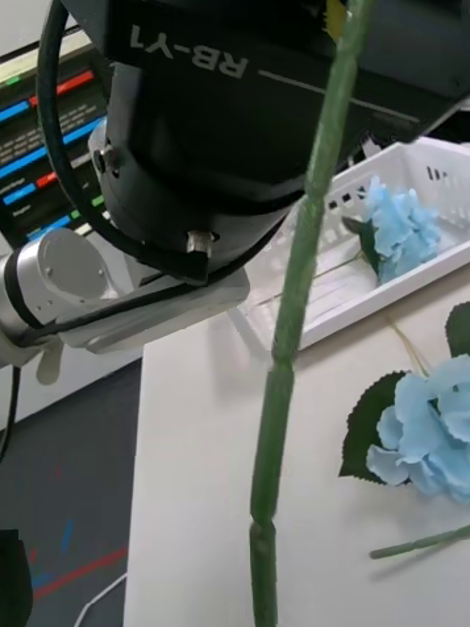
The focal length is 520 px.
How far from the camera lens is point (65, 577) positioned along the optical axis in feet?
5.476

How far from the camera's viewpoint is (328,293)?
74.8 cm

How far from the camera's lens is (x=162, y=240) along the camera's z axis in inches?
8.70

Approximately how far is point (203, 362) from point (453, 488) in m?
0.446

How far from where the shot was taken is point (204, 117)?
5.89 inches

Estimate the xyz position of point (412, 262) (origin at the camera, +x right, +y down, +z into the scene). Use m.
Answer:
(0.225, -0.064, 0.649)

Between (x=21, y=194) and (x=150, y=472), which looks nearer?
(x=150, y=472)

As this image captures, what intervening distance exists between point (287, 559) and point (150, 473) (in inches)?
9.24

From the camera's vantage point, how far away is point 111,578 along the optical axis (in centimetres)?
156.9

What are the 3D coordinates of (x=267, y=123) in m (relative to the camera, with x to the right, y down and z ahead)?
(0.010, -0.056, 0.150)

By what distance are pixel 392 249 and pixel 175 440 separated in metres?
0.360

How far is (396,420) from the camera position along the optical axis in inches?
16.02

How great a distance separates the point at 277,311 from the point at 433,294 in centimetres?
23.2

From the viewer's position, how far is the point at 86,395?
8.810 feet

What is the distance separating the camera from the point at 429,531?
0.390 m

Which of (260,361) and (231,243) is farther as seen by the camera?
(260,361)

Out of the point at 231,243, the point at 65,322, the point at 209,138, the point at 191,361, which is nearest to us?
the point at 209,138

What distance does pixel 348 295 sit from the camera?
714 millimetres

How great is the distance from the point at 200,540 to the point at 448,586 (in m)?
0.229

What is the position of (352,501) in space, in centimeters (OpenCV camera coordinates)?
(10.0, 16.0, 44.6)

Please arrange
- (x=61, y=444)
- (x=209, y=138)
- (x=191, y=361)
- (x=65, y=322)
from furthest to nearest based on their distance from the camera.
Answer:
1. (x=61, y=444)
2. (x=191, y=361)
3. (x=65, y=322)
4. (x=209, y=138)

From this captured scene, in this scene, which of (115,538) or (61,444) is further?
(61,444)
